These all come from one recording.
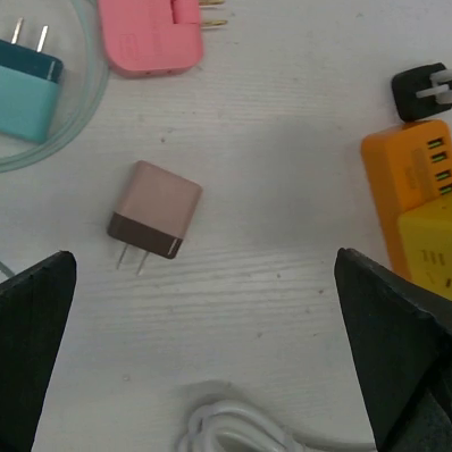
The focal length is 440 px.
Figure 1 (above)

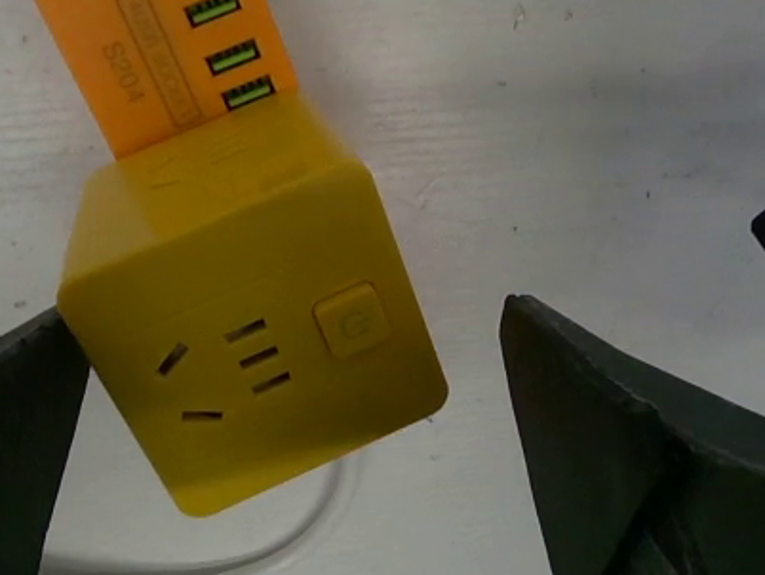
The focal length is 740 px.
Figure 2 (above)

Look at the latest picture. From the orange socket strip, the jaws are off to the right as seen in the photo.
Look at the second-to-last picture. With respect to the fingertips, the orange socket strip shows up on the right side of the frame.
